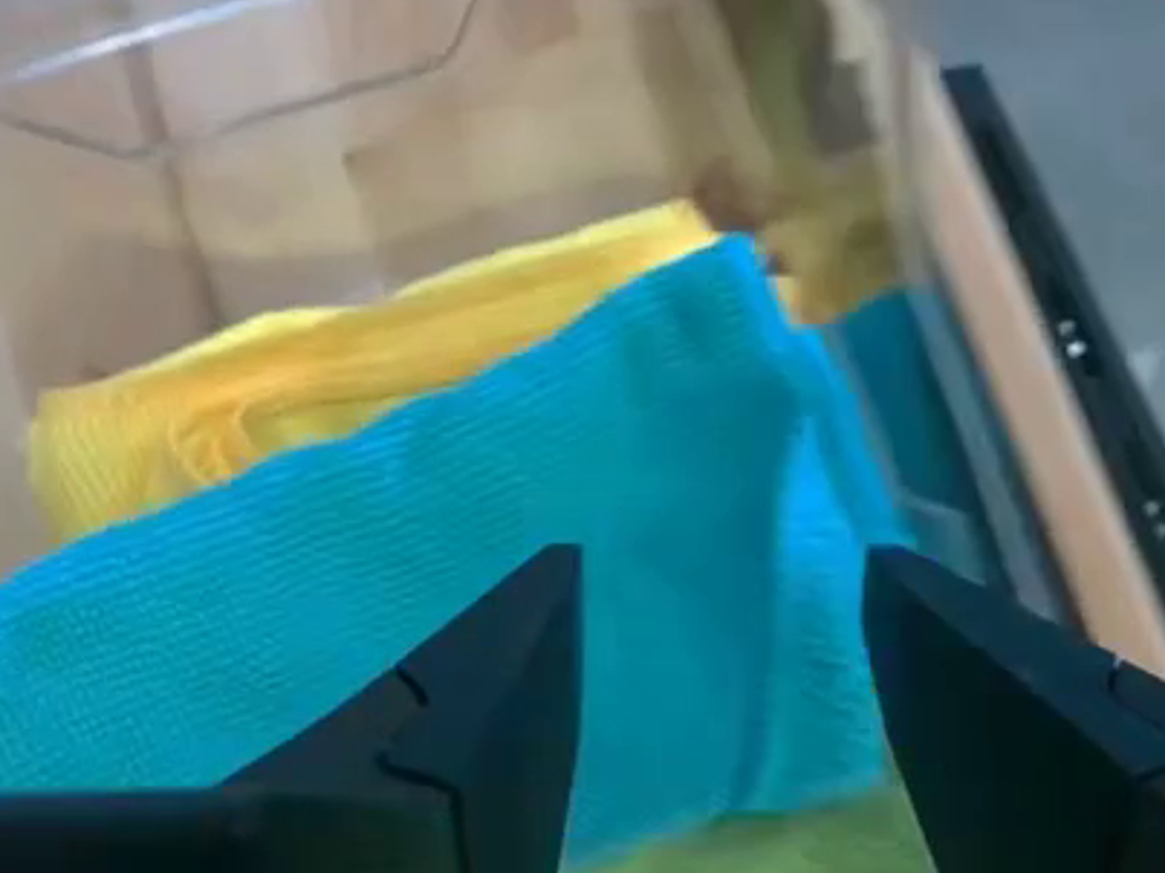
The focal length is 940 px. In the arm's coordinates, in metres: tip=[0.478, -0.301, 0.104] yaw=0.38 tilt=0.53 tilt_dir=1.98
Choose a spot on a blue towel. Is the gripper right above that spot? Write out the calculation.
Blue towel: pixel (657, 443)
Going straight down, the gripper lands at: (733, 589)
Offset right in the picture ≈ -0.012 m
Offset up in the picture ≈ 0.022 m
Picture right, in the arm's axes = (cos(yaw), sin(yaw)) = (cos(0.38), sin(0.38)) = (0.929, 0.371)
Picture up, in the arm's axes = (-sin(yaw), cos(yaw)) = (-0.371, 0.929)
Move = offset right × picture right + offset up × picture up = -0.012 × (0.929, 0.371) + 0.022 × (-0.371, 0.929) = (-0.019, 0.016) m
Goal = tip + move = (0.478, -0.301) + (-0.019, 0.016) = (0.459, -0.285) m
Length of the move = √((-0.019)² + 0.016²) = 0.025 m
Lined up (within 0.02 m)? 0.025 ≥ 0.02, so no
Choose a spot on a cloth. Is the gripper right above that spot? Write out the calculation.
Cloth: pixel (145, 437)
Going straight down, the gripper lands at: (733, 589)
Offset right in the picture ≈ -0.102 m
Offset up in the picture ≈ 0.025 m
Picture right, in the arm's axes = (cos(yaw), sin(yaw)) = (cos(0.38), sin(0.38)) = (0.929, 0.371)
Picture up, in the arm's axes = (-sin(yaw), cos(yaw)) = (-0.371, 0.929)
Move = offset right × picture right + offset up × picture up = -0.102 × (0.929, 0.371) + 0.025 × (-0.371, 0.929) = (-0.104, -0.015) m
Goal = tip + move = (0.478, -0.301) + (-0.104, -0.015) = (0.374, -0.316) m
Length of the move = √((-0.104)² + (-0.015)²) = 0.105 m
Lined up (within 0.02 m)? 0.105 ≥ 0.02, so no
